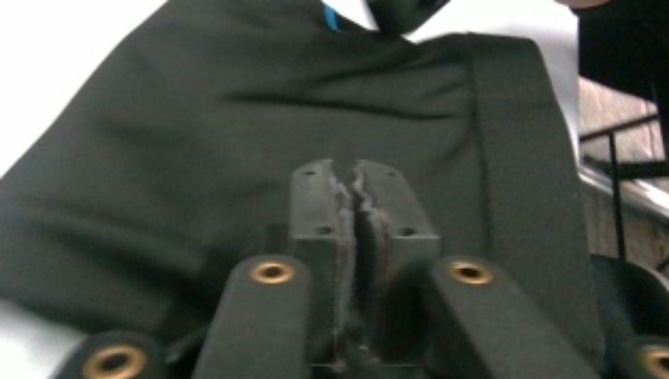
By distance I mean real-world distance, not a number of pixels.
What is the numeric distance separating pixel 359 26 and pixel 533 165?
115 mm

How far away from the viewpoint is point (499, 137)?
233 mm

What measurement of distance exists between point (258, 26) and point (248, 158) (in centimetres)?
8.7

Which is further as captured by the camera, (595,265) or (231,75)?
(595,265)

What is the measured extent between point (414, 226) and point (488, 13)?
0.282 meters

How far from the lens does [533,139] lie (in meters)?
0.235

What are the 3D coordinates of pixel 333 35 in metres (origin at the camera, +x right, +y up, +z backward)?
(-0.001, 0.081, -0.241)

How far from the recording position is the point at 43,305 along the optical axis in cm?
13.1

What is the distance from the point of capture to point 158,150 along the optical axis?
17.7 cm

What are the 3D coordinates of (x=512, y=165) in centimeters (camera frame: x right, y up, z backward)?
(8.3, 1.2, -22.3)

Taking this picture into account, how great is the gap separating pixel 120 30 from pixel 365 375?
0.188 metres

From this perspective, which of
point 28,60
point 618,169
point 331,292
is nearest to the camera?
point 331,292

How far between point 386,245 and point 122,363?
45mm

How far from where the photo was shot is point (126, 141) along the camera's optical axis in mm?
174

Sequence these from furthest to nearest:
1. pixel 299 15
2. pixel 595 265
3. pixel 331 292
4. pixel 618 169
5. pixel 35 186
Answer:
1. pixel 618 169
2. pixel 595 265
3. pixel 299 15
4. pixel 35 186
5. pixel 331 292

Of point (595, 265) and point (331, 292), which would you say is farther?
point (595, 265)

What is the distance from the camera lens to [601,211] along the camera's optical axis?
3.703ft

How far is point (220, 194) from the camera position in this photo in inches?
6.89

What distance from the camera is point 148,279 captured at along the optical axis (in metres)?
0.147

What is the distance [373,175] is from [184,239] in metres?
0.086

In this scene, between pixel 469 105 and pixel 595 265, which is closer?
pixel 469 105

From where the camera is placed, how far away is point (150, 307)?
14.1 cm

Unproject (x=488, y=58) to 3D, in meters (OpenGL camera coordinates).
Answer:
(0.086, 0.074, -0.265)
